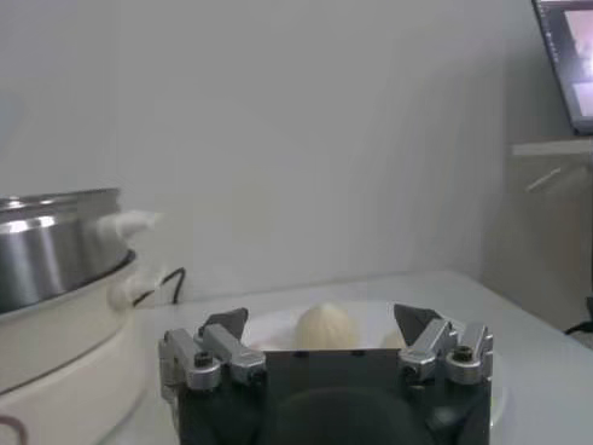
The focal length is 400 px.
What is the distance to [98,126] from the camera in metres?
0.641

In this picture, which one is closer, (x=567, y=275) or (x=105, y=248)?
(x=105, y=248)

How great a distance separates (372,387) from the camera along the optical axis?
0.456 ft

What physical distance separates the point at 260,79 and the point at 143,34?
7.38 inches

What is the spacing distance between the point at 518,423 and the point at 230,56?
0.606 m

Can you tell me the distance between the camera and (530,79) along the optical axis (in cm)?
67.0

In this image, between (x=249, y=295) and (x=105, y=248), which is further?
(x=249, y=295)

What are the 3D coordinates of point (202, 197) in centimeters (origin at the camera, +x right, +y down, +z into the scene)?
(-15.6, -4.1, 66.9)

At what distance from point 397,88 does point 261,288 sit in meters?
0.412

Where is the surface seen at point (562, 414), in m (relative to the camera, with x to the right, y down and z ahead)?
(0.230, 0.165, 0.329)

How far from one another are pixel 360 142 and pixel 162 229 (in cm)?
36.2

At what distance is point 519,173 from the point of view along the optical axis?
0.698 meters

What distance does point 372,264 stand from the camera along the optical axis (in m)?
0.710

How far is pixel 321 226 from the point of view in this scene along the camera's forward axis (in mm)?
691

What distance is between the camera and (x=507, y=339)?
0.462 metres

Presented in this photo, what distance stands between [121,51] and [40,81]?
13.2 centimetres

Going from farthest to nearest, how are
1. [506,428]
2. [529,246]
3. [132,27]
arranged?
1. [529,246]
2. [132,27]
3. [506,428]

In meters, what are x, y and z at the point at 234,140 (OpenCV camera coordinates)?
(-0.100, -0.133, 0.657)

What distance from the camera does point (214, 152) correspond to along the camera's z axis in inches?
25.90

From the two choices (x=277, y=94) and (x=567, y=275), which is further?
(x=567, y=275)

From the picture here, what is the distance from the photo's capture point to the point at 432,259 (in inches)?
28.16

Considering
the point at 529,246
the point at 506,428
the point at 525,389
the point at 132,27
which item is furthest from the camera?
the point at 529,246

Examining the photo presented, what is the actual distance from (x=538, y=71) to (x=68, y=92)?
773 millimetres
